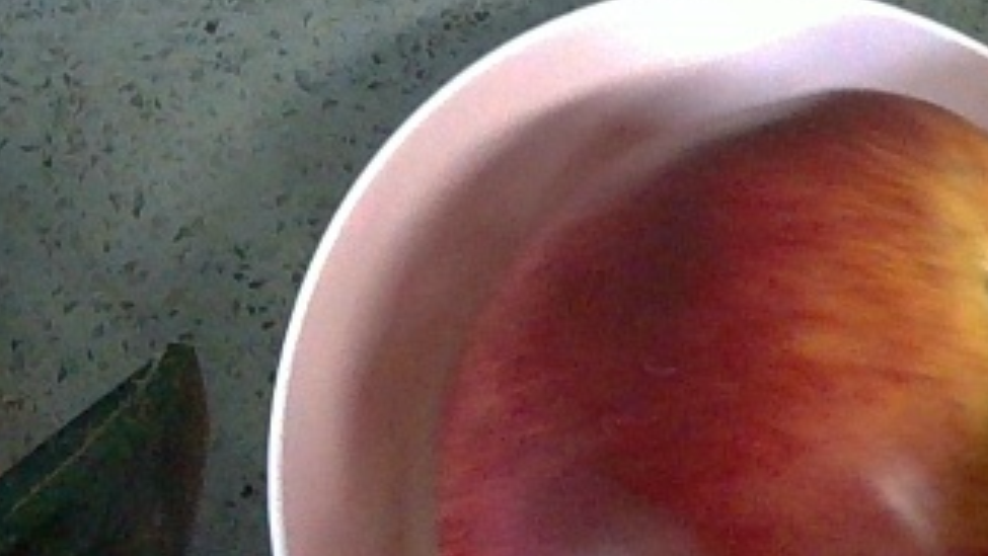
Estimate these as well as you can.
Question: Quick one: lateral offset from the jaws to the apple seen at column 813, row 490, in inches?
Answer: 0.5 in to the right

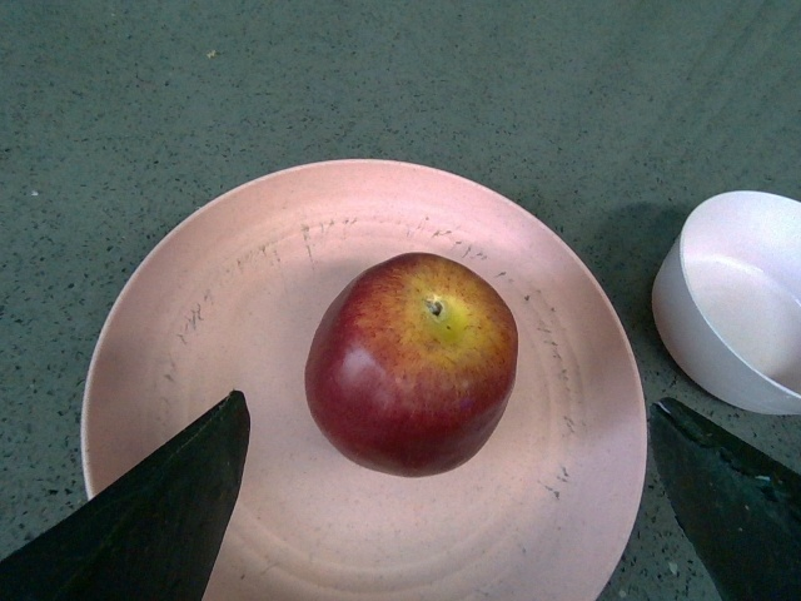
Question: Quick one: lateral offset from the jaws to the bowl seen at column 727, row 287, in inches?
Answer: 7.2 in to the right

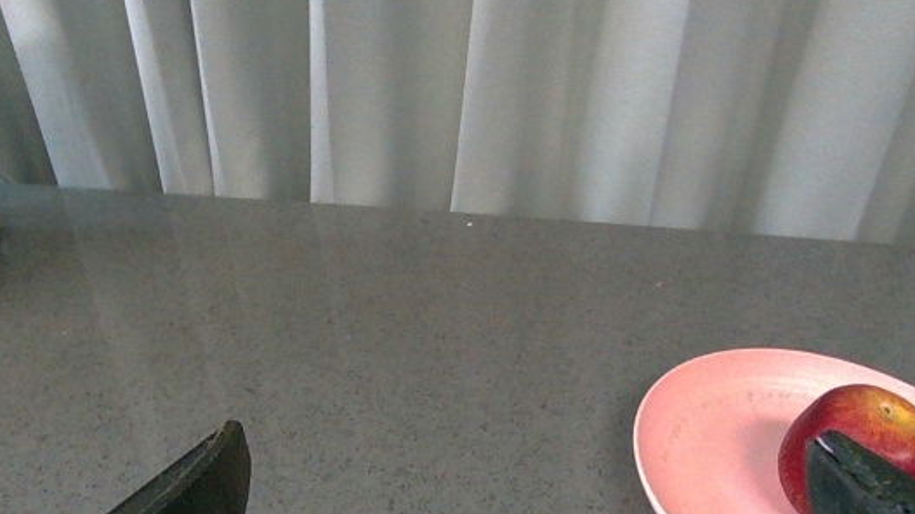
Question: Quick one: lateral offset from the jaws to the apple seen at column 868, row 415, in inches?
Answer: 8.2 in to the right

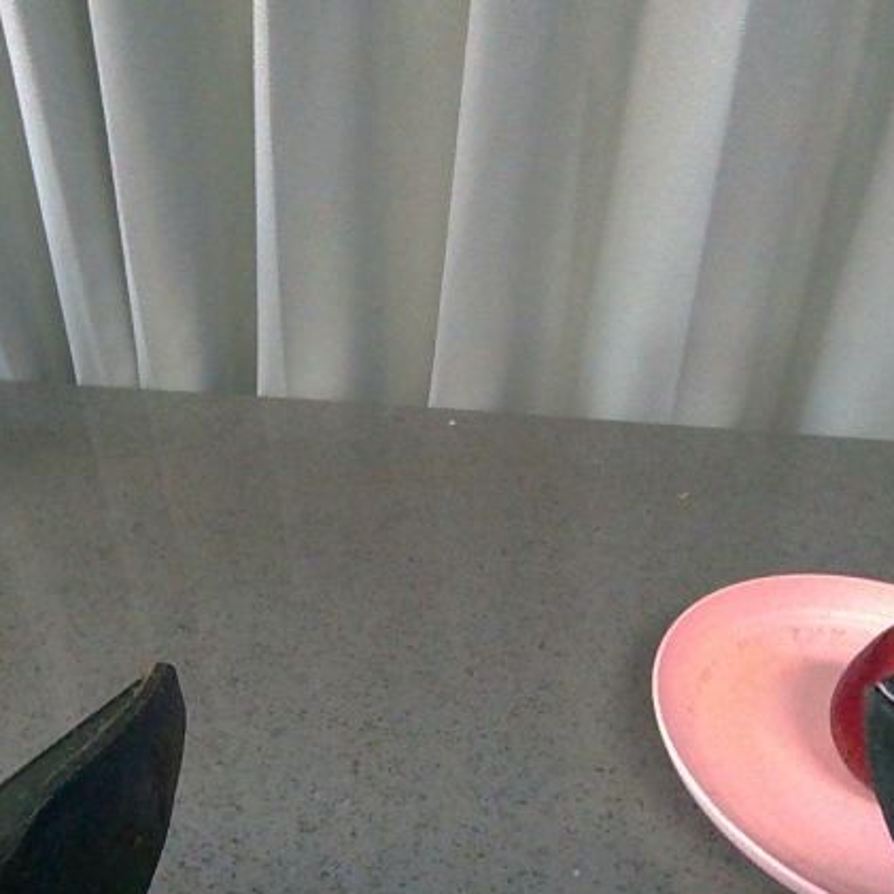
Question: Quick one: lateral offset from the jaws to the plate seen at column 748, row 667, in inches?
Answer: 6.3 in to the right

